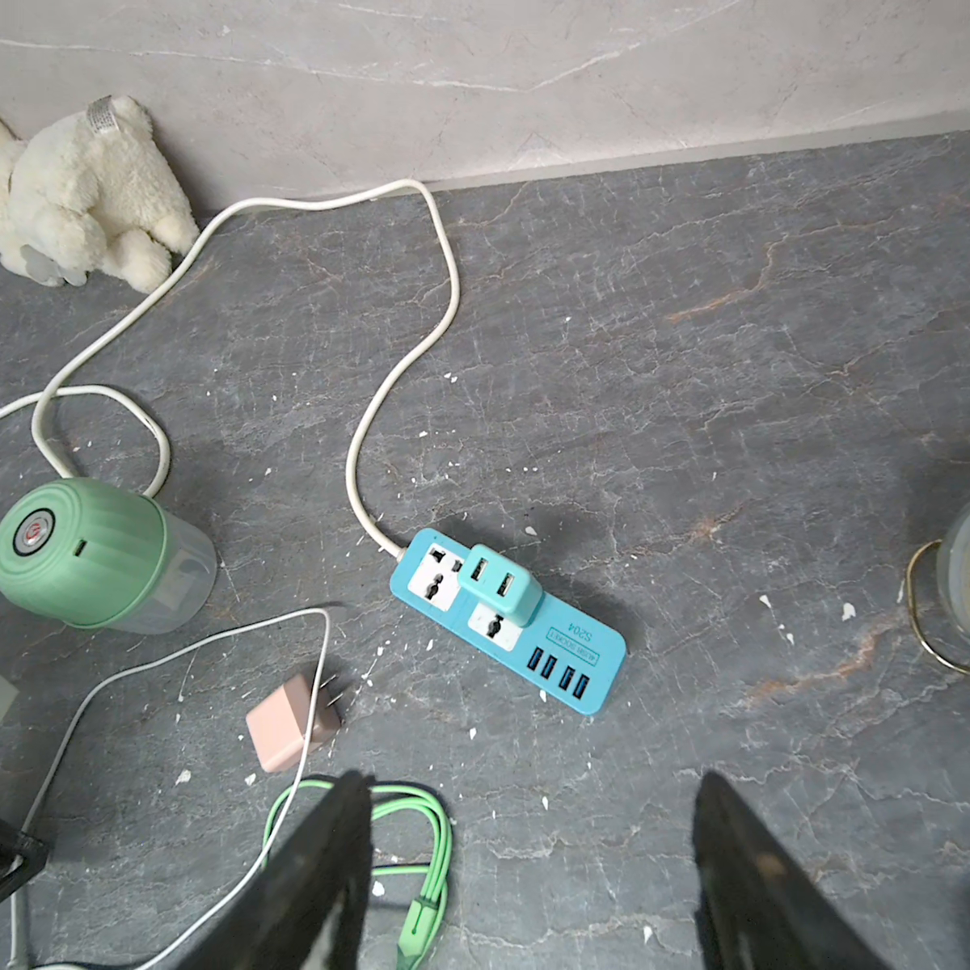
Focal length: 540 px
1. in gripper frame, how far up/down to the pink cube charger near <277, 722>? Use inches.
7.6 in down
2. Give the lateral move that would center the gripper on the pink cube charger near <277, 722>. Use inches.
6.6 in left
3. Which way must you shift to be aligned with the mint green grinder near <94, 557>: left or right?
left
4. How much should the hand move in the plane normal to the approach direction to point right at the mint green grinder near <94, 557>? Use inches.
10.7 in left and 3.8 in down
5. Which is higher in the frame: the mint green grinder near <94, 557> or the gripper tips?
the mint green grinder near <94, 557>
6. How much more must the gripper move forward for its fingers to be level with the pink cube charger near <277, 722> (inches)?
approx. 7.2 in
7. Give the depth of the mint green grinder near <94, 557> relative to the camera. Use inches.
approx. 13.0 in
